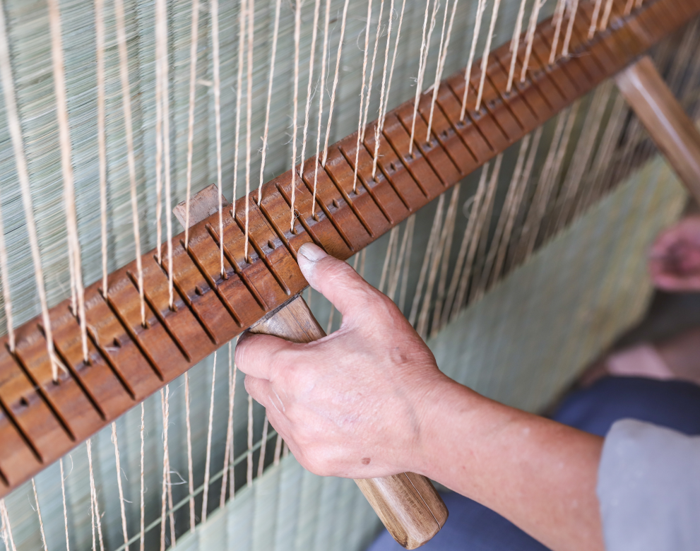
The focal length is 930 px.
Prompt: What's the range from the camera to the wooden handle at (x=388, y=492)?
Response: Maybe 61.7 cm.

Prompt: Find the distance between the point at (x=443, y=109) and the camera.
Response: Its depth is about 68.6 cm.

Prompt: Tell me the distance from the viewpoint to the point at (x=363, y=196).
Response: About 63.3 cm.

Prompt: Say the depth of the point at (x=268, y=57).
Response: I'd say 67.8 cm.

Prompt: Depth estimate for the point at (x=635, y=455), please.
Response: Maybe 54.3 cm.

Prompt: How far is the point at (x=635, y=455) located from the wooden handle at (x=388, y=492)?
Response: About 16.4 cm apart.

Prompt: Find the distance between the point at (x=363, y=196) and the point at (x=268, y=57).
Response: Around 13.2 cm.

